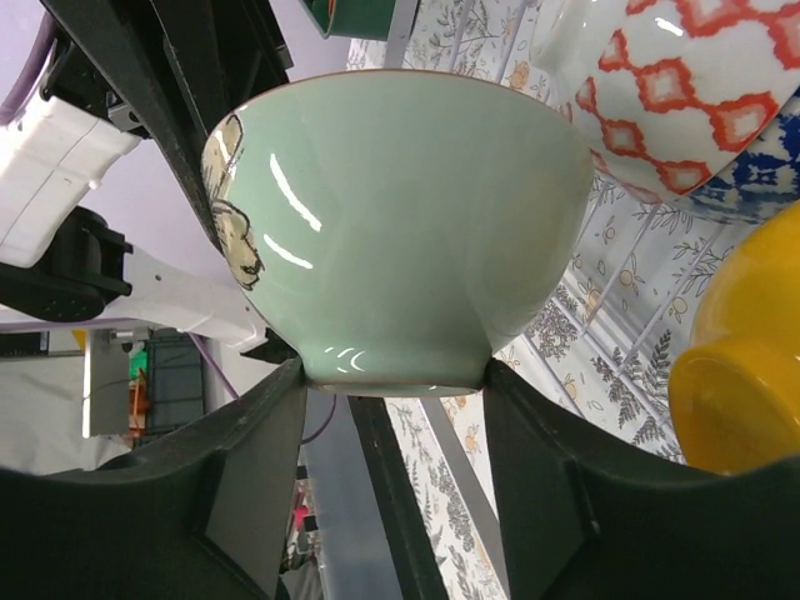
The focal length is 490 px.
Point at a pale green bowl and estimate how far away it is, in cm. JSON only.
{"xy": [398, 209], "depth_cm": 10.7}
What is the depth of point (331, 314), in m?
0.121
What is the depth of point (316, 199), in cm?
10.9
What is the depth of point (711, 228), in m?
0.214
